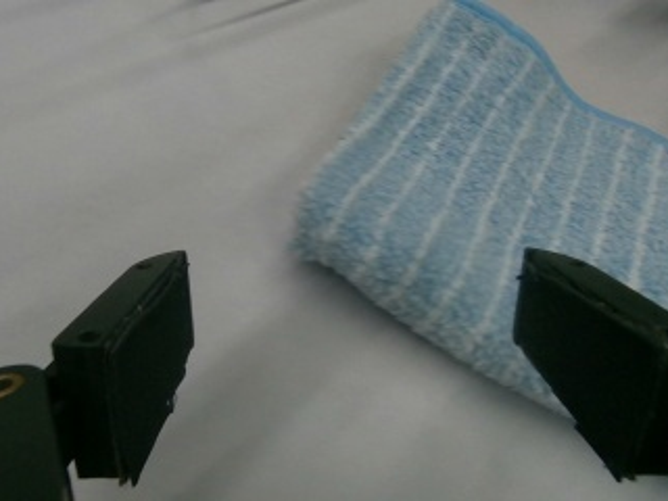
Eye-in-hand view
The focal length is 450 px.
Pixel 97,126 is at a depth of 173 mm.
Pixel 456,426 is at a depth of 141 mm.
Comparing how far pixel 17,105 and pixel 239,468 are from the camera, the farther is pixel 17,105.
The segment joining pixel 239,468 and pixel 652,282 has a length of 146 mm.
From the lens, pixel 264,399 is about 133 mm away.
From the lens, pixel 652,282 is about 158 mm away.
